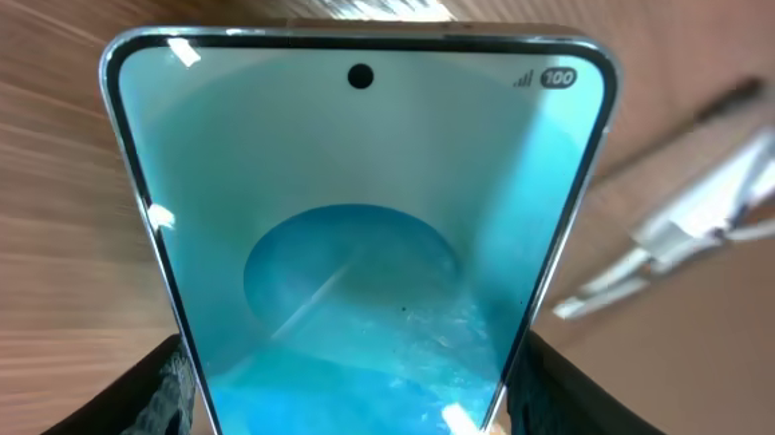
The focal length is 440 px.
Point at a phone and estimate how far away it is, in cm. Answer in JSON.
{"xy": [360, 157], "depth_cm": 6.5}
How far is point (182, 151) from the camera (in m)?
0.06
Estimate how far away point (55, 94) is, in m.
0.08
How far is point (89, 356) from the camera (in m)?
0.15
